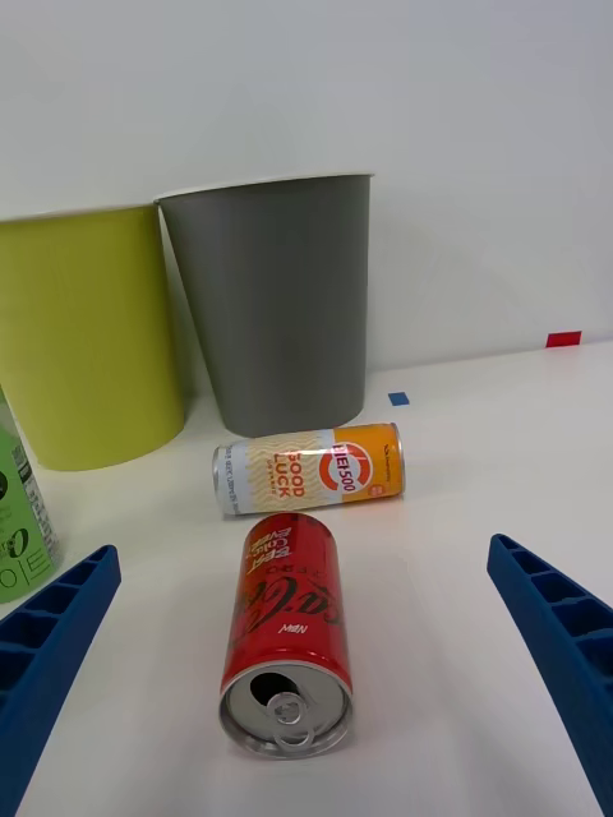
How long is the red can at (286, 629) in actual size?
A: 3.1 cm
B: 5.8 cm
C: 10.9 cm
C: 10.9 cm
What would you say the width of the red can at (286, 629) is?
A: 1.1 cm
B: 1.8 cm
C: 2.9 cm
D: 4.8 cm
D: 4.8 cm
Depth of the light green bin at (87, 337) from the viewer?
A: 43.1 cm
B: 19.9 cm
A: 43.1 cm
